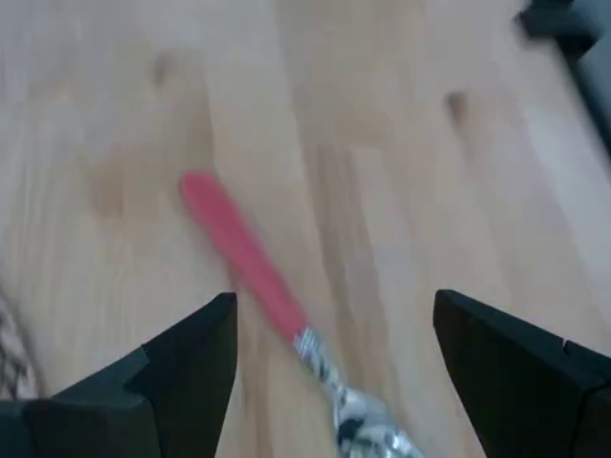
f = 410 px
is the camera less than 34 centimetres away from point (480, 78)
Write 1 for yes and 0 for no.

1

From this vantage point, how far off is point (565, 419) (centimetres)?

Its depth is about 6.2 centimetres.

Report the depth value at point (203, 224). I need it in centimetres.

20.4 centimetres or so.

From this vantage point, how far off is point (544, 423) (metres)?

0.067 metres.

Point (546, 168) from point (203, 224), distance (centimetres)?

20.2 centimetres

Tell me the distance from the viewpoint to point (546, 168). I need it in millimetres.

Point (546, 168) sits about 248 millimetres away.

